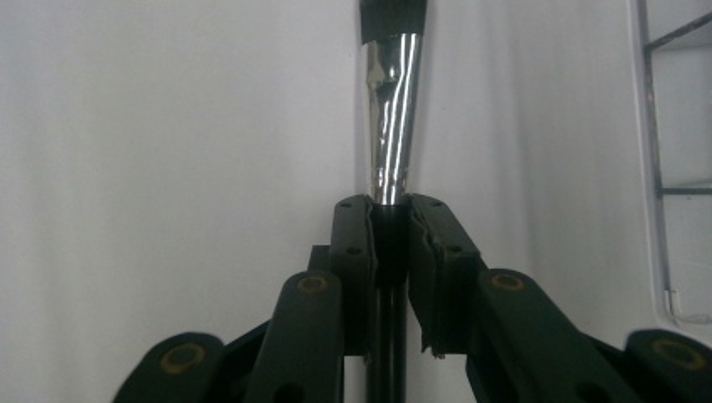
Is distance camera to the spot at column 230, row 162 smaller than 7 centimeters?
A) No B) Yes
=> A
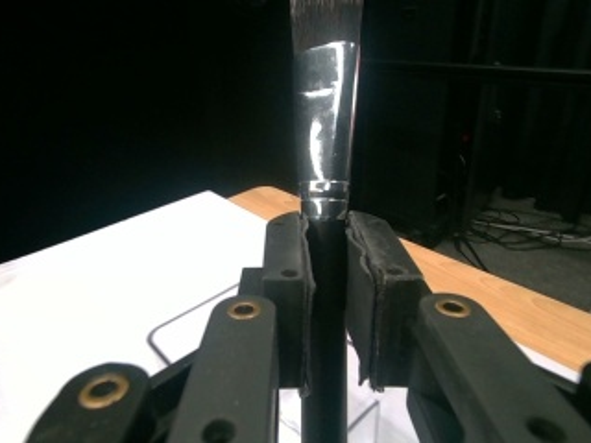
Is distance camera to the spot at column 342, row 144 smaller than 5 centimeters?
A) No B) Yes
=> A
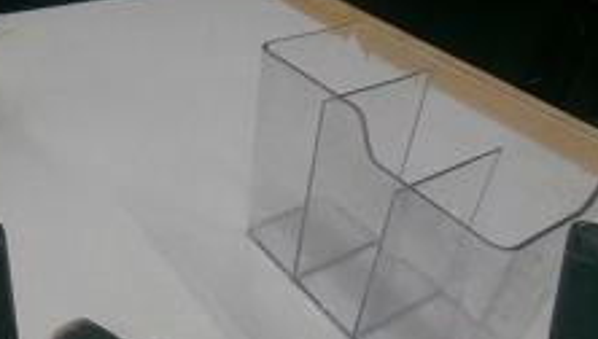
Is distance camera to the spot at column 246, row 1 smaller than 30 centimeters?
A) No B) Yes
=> A
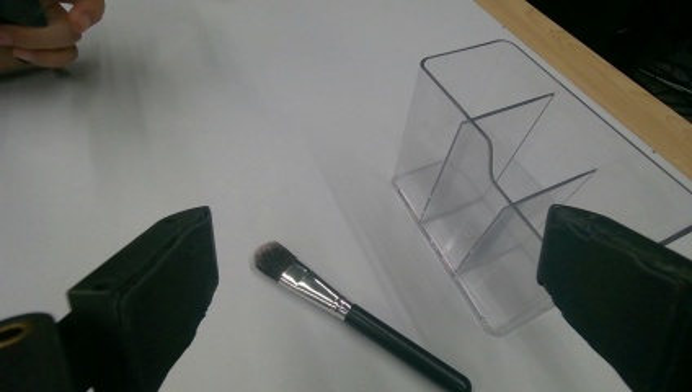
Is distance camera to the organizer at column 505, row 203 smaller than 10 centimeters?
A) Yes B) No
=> B
